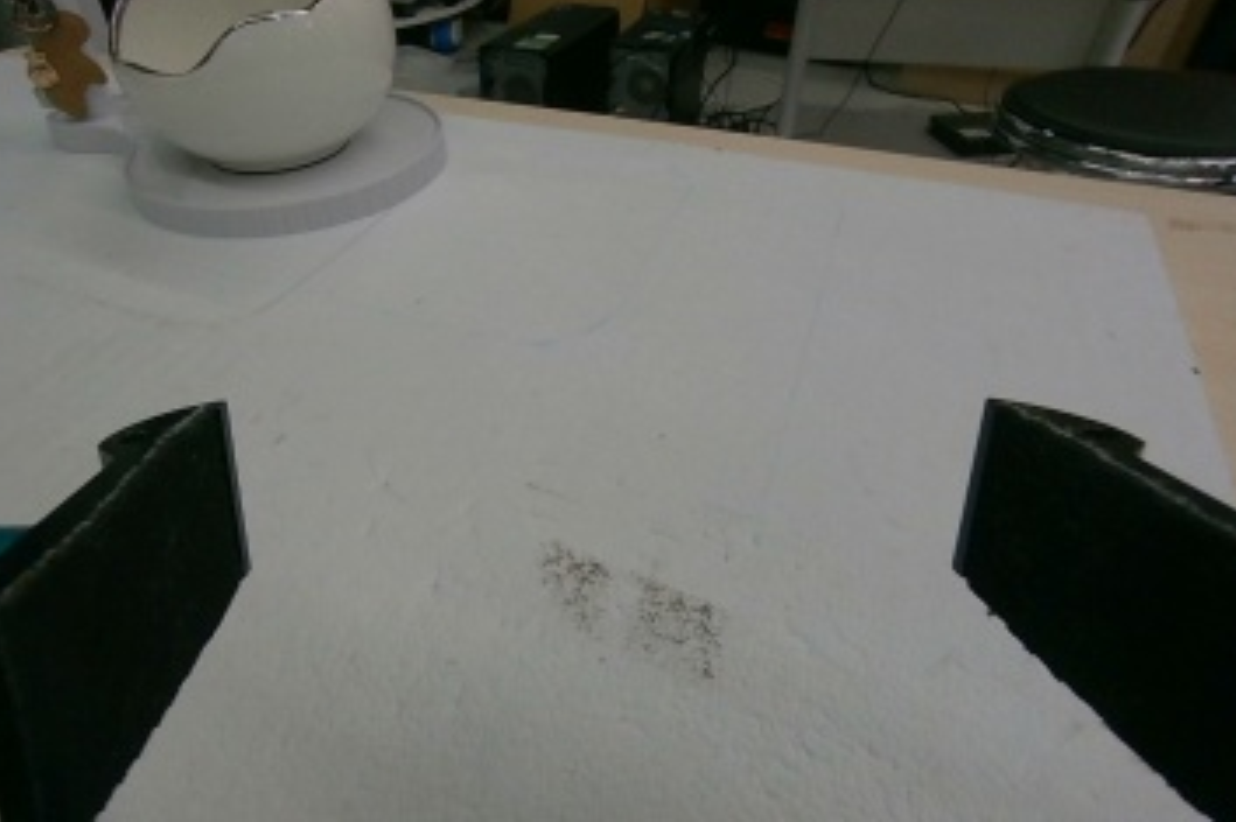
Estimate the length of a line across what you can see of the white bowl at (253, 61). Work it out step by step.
Real size ≈ 12.2 cm
Edge pixels: (117, 76), (390, 76)
Apparent size = 390 - 117 = 273 px
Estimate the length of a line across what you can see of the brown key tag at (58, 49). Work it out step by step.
Real size ≈ 3.2 cm
Edge pixels: (30, 60), (86, 40)
Apparent size = sqrt((86 - 30)^2 + (60 - 40)^2) = 59 px
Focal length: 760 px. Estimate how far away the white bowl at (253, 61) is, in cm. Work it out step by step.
Depth = focal length * real size / apparent size = 760 * 12.2 / 273 = 34.0 cm
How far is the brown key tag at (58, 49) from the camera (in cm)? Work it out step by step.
Depth = focal length * real size / apparent size = 760 * 3.2 / 59 = 41.2 cm
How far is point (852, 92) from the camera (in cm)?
222.1
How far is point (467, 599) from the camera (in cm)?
19.8
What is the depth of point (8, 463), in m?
0.24
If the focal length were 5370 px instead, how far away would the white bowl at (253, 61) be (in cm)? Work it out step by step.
Depth = focal length * real size / apparent size = 5370 * 12.2 / 273 = 240.0 cm
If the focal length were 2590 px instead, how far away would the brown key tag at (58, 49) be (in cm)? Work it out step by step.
Depth = focal length * real size / apparent size = 2590 * 3.2 / 59 = 140.5 cm
